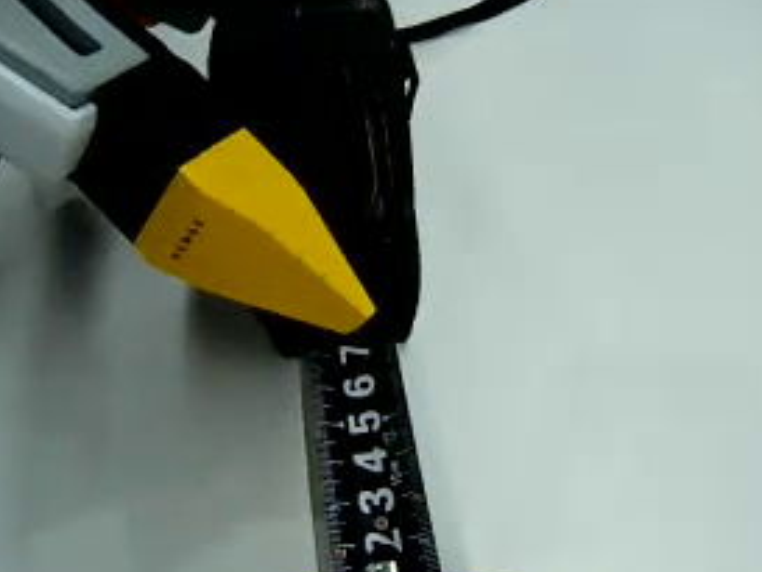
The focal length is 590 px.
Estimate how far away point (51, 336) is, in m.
0.17
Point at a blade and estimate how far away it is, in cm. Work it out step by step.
Position in the image: (367, 464)
Edges: (321, 503), (422, 482)
Apparent size = √((422 - 321)² + (503 - 482)²) = 103 px
Real size ≈ 2.4 cm
Depth = focal length × real size / apparent size = 590 × 2.4 / 103 = 13.7 cm
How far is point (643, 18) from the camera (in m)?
0.26
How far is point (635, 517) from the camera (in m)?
0.13
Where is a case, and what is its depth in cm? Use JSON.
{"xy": [336, 132], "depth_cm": 12.8}
